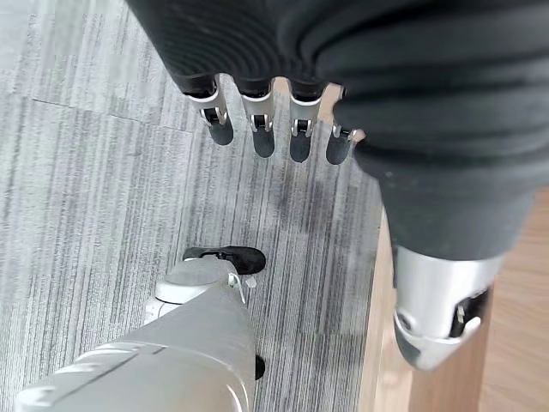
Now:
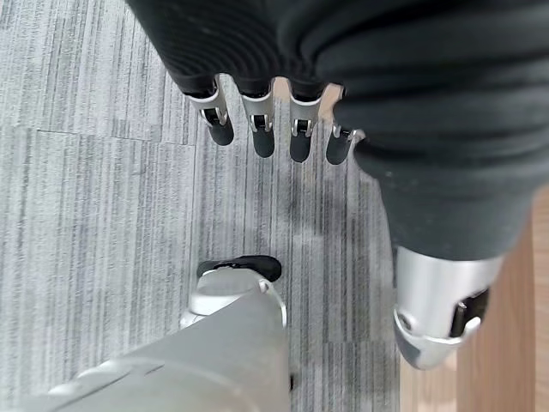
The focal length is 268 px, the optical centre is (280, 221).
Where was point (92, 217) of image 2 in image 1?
[82, 194]
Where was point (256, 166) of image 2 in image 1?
[251, 160]
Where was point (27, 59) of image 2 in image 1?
[27, 24]
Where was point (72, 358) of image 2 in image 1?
[52, 330]
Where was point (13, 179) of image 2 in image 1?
[3, 147]
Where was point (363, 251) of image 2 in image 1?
[343, 251]
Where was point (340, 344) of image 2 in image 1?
[311, 335]
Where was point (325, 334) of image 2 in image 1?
[300, 325]
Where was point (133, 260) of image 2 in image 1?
[121, 240]
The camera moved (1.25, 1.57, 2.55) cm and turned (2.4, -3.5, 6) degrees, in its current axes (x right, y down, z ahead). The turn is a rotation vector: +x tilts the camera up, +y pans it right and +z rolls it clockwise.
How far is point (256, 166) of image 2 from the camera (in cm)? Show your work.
Same point in image 1: (251, 160)
Lens distortion: small
With the camera's turn undone = (251, 160) rotated by (-2.4, 3.5, -6) degrees = (262, 174)
Disparity in y = 174 − 166 = 8 px, too small to triangulate
Depth ≈ 63.3 cm
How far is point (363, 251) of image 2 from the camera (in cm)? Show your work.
Same point in image 1: (343, 251)
Lens distortion: small
With the camera's turn undone = (343, 251) rotated by (-2.4, 3.5, -6) degrees = (364, 255)
Disparity in y = 255 − 251 = 4 px, too small to triangulate
Depth ≈ 67.3 cm
